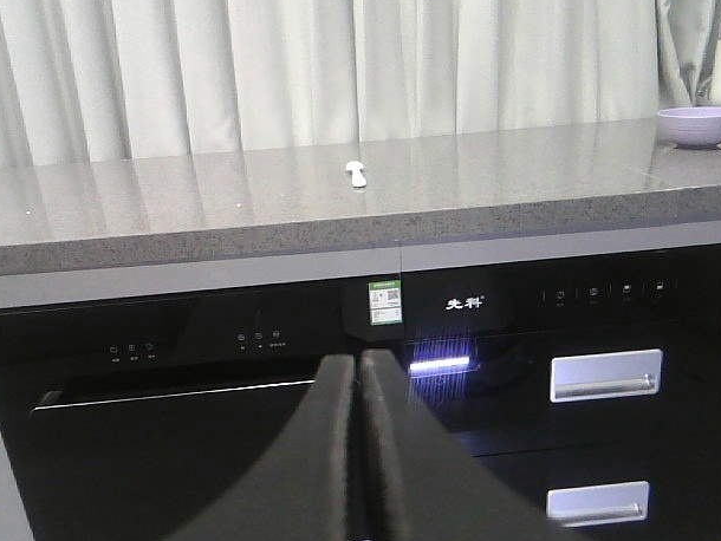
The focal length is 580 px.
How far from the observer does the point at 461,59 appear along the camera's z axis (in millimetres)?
1312

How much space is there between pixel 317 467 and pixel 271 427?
83.1cm

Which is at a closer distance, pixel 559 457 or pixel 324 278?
pixel 324 278

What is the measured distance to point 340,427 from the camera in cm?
9.0

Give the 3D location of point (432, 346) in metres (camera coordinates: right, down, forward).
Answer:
(0.103, 0.110, 0.859)

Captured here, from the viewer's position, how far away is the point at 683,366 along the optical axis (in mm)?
896

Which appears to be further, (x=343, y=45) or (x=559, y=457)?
(x=343, y=45)

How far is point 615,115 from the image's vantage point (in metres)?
1.39

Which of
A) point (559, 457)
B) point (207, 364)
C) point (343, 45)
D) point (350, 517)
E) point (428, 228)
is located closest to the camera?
point (350, 517)

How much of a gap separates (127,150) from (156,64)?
0.22m

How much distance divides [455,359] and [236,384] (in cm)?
31.6

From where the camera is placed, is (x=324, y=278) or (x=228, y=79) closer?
(x=324, y=278)

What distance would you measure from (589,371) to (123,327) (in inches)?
26.34

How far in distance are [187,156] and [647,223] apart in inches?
37.93

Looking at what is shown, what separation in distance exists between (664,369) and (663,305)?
0.10 m

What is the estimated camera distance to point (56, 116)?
135.2 cm

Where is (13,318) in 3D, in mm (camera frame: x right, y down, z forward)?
(-463, 64, 794)

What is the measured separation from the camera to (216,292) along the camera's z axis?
31.76 inches

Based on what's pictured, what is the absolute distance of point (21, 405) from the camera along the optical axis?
840 millimetres

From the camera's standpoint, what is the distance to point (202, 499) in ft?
3.00

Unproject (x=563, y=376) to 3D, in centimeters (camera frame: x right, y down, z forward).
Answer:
(29.9, 15.6, 89.0)

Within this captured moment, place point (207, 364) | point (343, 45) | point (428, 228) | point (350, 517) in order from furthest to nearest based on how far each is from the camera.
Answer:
1. point (343, 45)
2. point (207, 364)
3. point (428, 228)
4. point (350, 517)

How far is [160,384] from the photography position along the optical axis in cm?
85.0
